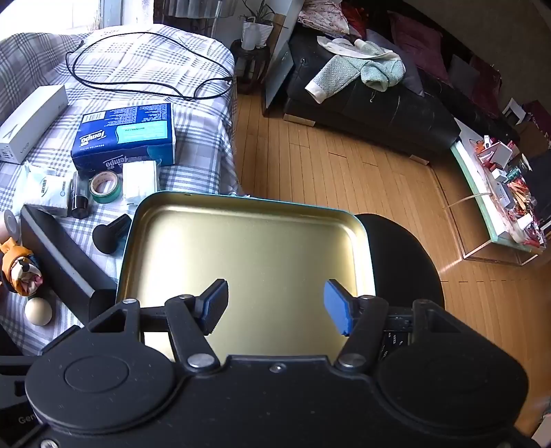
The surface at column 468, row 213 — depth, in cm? 121.8 cm
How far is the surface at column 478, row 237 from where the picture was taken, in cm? 114.0 cm
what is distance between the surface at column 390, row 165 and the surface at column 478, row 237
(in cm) 68.0 cm
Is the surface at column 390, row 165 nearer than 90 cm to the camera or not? No
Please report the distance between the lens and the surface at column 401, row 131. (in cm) 112.4 cm
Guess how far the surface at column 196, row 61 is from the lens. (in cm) 53.2 cm
